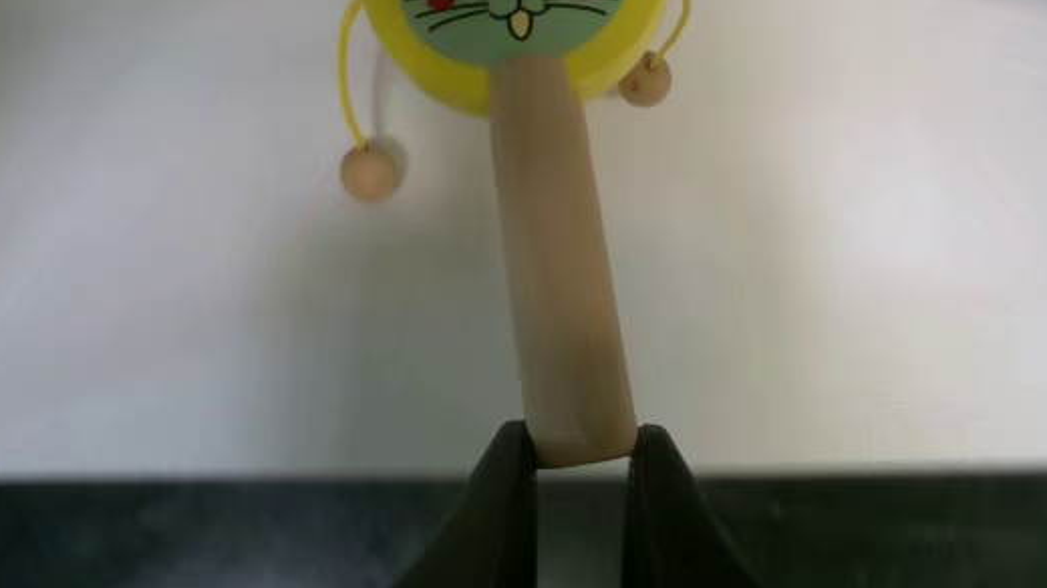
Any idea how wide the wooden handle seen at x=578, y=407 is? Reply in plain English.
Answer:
To grasp the wooden handle seen at x=578, y=407, the gripper must open about 0.6 inches.
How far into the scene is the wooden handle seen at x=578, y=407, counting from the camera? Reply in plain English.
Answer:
From the viewpoint of this photo, the wooden handle seen at x=578, y=407 is 3.6 inches away.
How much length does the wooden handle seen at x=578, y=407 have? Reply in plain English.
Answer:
The estimate for the length of the wooden handle seen at x=578, y=407 is 2.5 inches.
